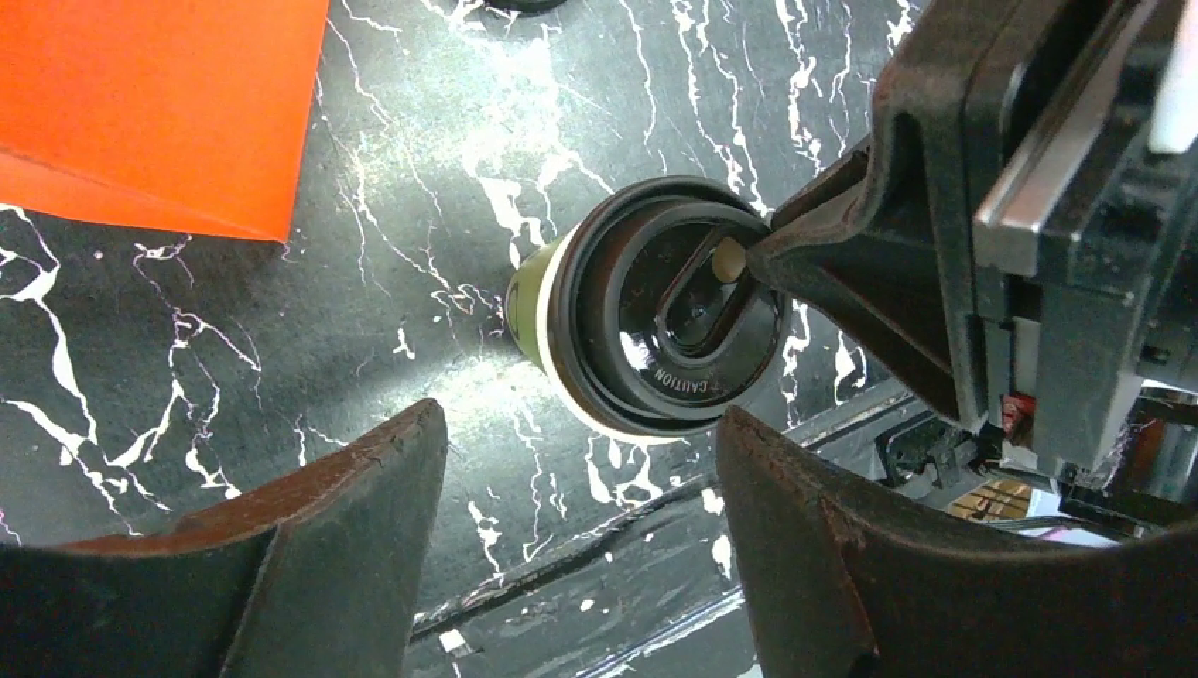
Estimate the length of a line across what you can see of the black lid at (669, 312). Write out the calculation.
True size ≈ 8.4 cm
Edge pixels: (635, 186), (701, 428)
Size in pixels = √((701 − 635)² + (428 − 186)²) = 251 px
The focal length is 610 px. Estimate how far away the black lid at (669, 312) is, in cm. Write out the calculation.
Distance = focal length × true size / size in pixels = 610 × 8.4 / 251 = 20.4 cm
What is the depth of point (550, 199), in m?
0.31
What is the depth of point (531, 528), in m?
0.32
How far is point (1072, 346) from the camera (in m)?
0.09
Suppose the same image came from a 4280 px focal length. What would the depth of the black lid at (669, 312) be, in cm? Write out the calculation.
Distance = focal length × true size / size in pixels = 4280 × 8.4 / 251 = 143.2 cm
